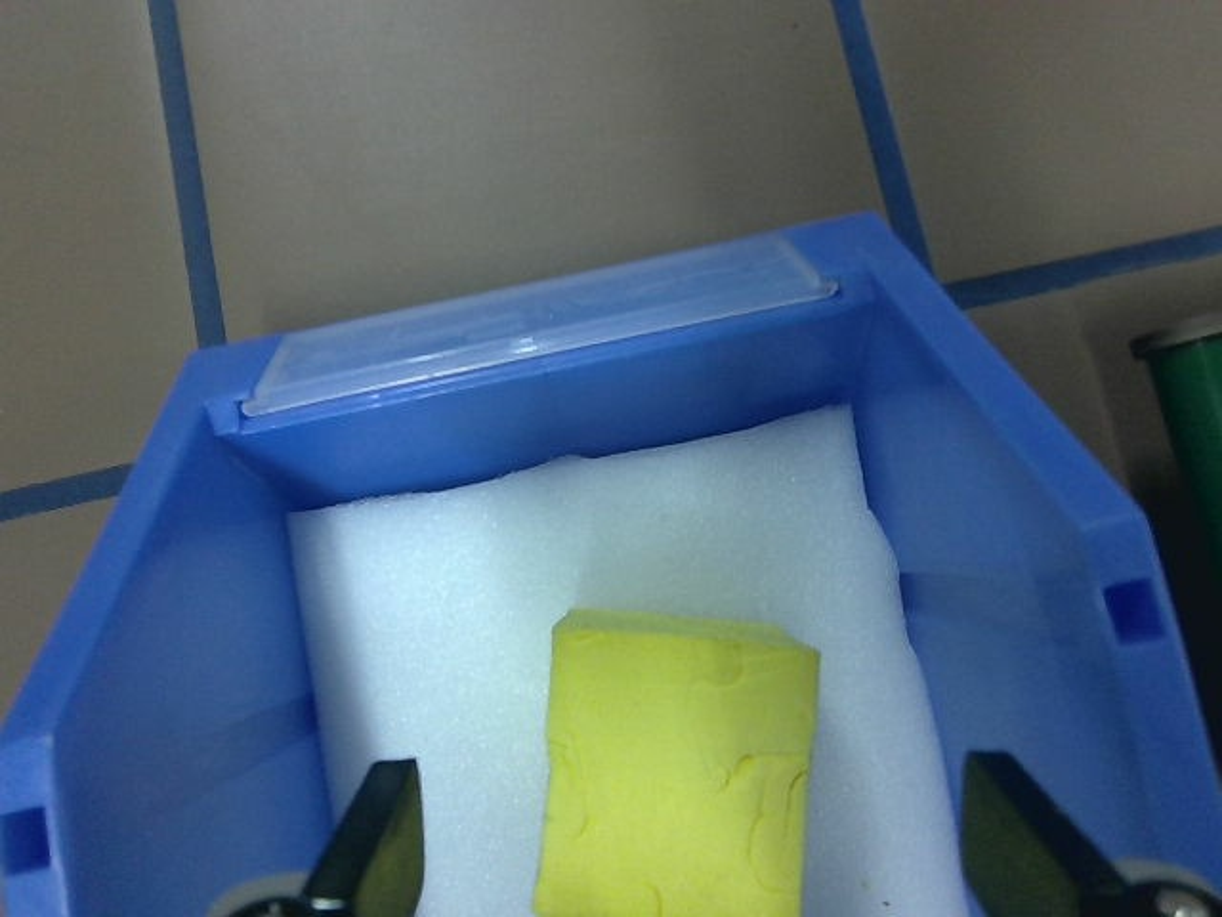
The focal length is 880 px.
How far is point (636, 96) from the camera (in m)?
0.298
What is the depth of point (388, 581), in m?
0.259
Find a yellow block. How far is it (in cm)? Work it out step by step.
Position in the image: (673, 774)
Endpoints: (551, 761), (808, 782)
Size in pixels = √((808 − 551)² + (782 − 761)²) = 258 px
Actual size ≈ 5.5 cm
Depth = focal length × actual size / size in pixels = 880 × 5.5 / 258 = 18.8 cm
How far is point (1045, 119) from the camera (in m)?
0.293
